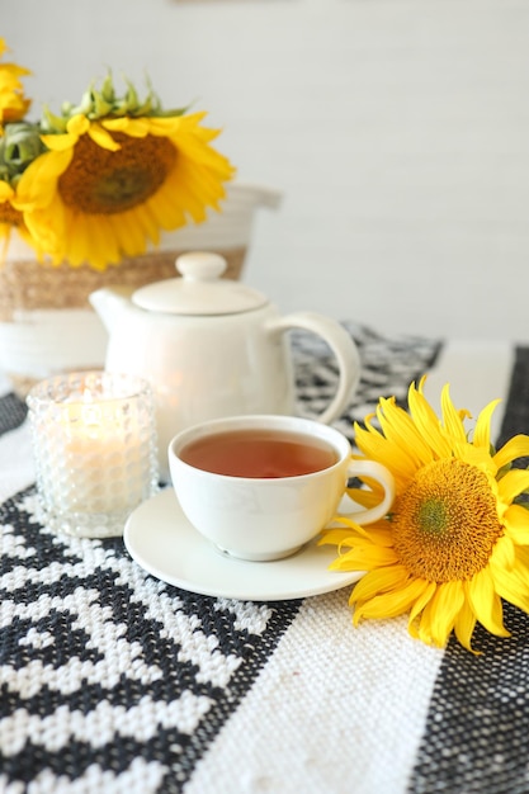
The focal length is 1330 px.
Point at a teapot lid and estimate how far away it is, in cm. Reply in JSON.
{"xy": [198, 289], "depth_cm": 91.1}
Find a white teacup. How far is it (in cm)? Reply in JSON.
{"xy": [268, 481], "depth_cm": 73.7}
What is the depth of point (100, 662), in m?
0.69
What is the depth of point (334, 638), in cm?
71.5
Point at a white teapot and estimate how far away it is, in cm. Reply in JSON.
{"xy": [213, 348], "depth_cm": 88.6}
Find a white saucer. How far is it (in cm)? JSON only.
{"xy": [220, 571], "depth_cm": 75.7}
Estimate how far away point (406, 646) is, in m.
0.71
